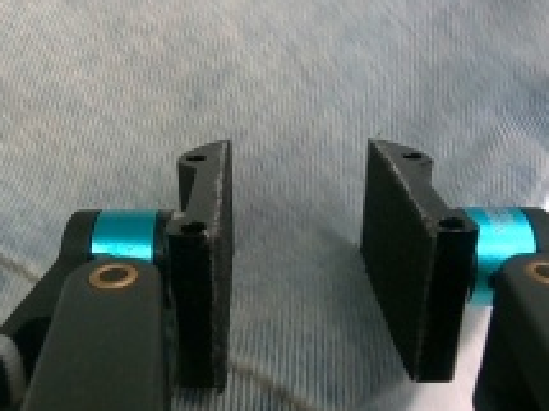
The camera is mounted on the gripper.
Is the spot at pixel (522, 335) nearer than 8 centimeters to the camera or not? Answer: Yes.
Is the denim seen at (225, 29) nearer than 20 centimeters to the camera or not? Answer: Yes.
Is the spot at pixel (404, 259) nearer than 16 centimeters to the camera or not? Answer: Yes.
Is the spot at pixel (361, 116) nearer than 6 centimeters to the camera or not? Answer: No.
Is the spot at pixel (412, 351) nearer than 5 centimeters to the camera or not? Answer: No.
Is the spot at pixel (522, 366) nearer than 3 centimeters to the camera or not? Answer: No.
